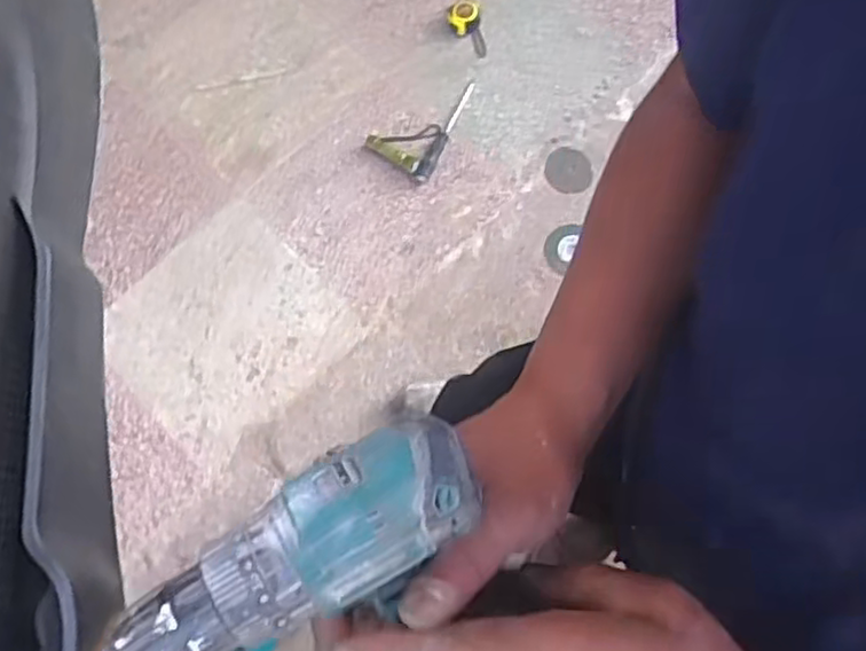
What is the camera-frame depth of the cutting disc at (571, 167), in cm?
161.2
